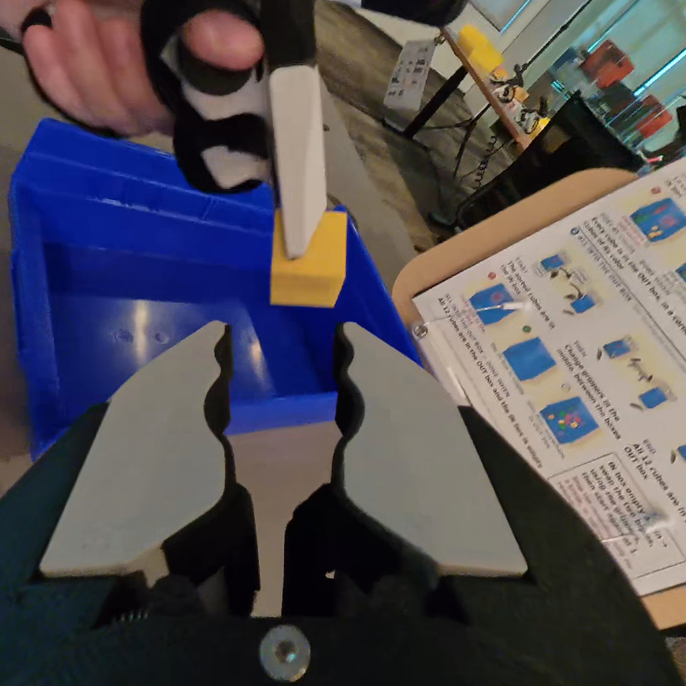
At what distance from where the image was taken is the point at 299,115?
13.5cm

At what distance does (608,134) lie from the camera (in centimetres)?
177.7

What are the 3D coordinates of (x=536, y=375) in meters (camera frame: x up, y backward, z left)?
(-0.028, -0.389, -0.157)

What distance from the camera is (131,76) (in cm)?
15.4

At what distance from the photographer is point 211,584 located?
0.895 ft

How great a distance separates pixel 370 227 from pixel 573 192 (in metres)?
0.338

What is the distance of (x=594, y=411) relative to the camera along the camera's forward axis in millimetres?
374

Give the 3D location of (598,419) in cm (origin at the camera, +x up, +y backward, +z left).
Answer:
(-6.1, -37.2, -19.7)

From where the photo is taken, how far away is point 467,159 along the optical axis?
4.502 metres

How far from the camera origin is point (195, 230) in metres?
0.390

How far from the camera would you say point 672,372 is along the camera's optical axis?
370mm

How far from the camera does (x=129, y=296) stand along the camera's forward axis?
1.146 feet

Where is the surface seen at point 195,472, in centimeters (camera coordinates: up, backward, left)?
(-2.3, -7.4, 2.7)
